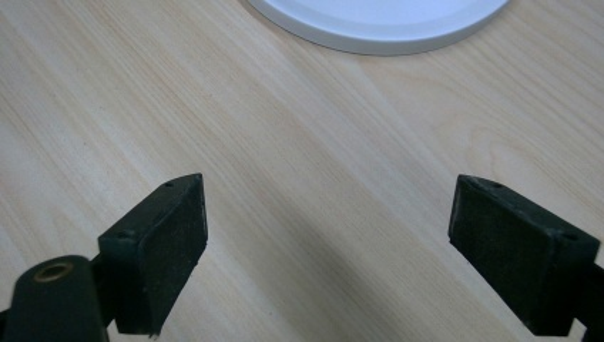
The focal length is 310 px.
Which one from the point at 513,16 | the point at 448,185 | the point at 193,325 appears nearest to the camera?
the point at 193,325

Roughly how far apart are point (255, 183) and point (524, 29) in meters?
0.188

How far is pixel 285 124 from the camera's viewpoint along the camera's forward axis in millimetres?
167

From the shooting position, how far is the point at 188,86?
0.563ft

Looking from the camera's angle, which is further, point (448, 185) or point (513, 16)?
point (513, 16)

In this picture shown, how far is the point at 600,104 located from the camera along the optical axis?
177 millimetres

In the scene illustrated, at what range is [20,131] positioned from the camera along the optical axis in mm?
162

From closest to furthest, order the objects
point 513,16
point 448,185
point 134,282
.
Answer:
point 134,282, point 448,185, point 513,16

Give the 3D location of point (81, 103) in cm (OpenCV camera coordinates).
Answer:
(-11.9, -3.7, 16.7)

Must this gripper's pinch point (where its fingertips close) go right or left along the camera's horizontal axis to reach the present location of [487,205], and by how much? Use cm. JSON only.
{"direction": "right", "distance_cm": 4.1}

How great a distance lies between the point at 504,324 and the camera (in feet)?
0.475

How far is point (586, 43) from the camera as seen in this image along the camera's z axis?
188mm

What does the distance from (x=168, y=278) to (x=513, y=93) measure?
198 millimetres

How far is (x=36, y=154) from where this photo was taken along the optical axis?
0.521 feet

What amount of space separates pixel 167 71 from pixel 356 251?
142 mm

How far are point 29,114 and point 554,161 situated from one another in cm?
28.4

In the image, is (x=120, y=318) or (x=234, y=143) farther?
(x=234, y=143)

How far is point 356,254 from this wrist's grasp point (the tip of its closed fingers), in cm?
5.5

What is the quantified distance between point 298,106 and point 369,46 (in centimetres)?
5.3

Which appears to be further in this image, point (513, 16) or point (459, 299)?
point (513, 16)

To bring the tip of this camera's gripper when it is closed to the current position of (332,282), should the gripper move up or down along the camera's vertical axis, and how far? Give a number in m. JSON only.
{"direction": "down", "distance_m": 0.047}

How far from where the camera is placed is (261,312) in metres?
0.143

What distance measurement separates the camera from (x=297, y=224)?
0.504ft

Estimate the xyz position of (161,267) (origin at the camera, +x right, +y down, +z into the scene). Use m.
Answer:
(-0.032, 0.022, 0.071)

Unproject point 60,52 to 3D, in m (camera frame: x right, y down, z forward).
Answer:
(-0.137, -0.067, 0.175)

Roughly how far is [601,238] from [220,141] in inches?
7.97

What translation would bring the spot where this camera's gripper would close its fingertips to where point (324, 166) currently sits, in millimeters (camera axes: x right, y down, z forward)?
(3, -9, 50)
